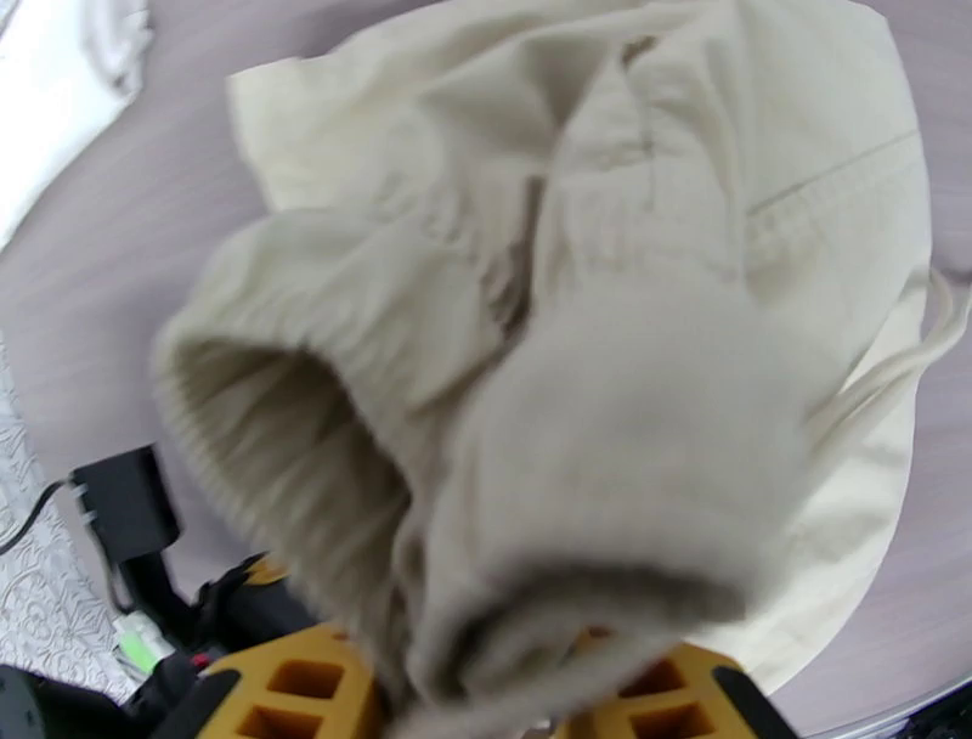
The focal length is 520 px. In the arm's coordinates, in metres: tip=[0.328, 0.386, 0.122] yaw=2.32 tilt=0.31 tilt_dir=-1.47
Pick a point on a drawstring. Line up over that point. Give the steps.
Drawstring: pixel (882, 396)
Spot straight below the gripper: (563, 427)
Offset right in the image ≈ 0.121 m
Offset up in the image ≈ 0.024 m
Image right, in the arm's axes = (cos(yaw), sin(yaw)) = (cos(2.32), sin(2.32)) = (-0.681, 0.732)
Image up, in the arm's axes = (-sin(yaw), cos(yaw)) = (-0.732, -0.681)
Move = offset right × image right + offset up × image up = 0.121 × (-0.681, 0.732) + 0.024 × (-0.732, -0.681) = (-0.100, 0.072) m
New position = tip + move = (0.328, 0.386) + (-0.100, 0.072) = (0.228, 0.458) m
Distance to move = √((-0.100)² + 0.072²) = 0.123 m
Already lined up (within 0.02 m)? 0.123 ≥ 0.02, so no
